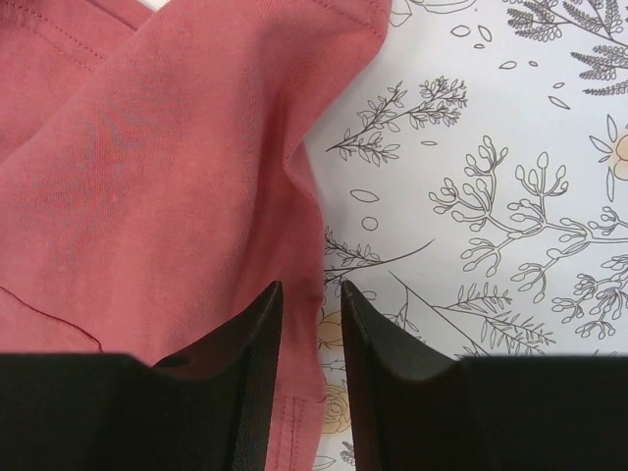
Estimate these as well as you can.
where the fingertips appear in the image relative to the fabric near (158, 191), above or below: Below.
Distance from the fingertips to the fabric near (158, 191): 6.9 cm.
